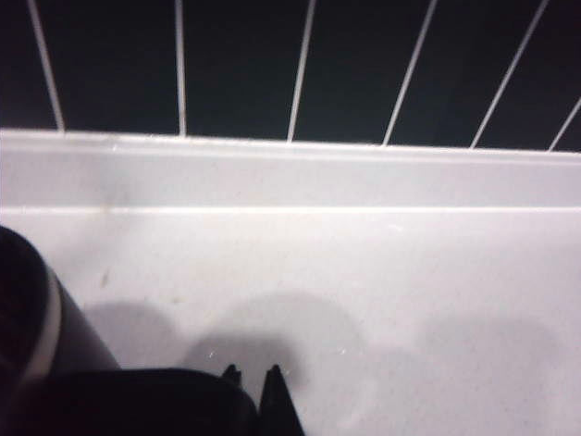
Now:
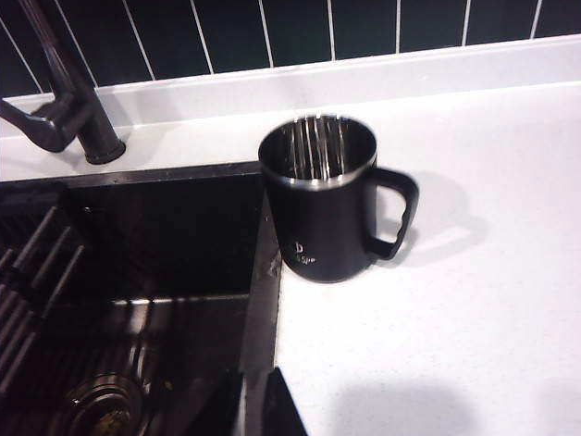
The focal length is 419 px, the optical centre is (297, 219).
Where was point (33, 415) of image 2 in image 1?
out of view
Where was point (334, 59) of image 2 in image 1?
[184, 134]
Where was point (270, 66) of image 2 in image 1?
[57, 126]
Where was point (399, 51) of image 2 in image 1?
[292, 138]
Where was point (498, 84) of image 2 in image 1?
[421, 201]
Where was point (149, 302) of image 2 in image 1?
out of view
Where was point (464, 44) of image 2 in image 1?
[386, 143]
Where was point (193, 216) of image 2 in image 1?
out of view
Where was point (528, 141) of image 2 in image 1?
[479, 316]
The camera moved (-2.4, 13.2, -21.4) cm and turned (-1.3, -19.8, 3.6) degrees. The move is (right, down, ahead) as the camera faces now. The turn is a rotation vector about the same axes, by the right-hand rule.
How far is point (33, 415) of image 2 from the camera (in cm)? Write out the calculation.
Match in image 1: out of view, so can't triangulate
Depth by eye: about 51.0 cm
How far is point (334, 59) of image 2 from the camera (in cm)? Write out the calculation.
Match in image 1: (184, 134)
Lens distortion: small
Corrected for the turn = (184, 134) rotated by (1.3, 19.8, -3.6) degrees = (326, 130)
Shift in y = 130 - 59 = 71 px
Pixels from centre = 130 - 219 = -89 px
Depth = (focal length * move down - pixels from centre * move ahead) / shift = (419 * 13.2 - (-89) * (-21.4)) / 71 = (5530.8 - 1904.6) / 71 = 3626.2 / 71 = 51.1 cm
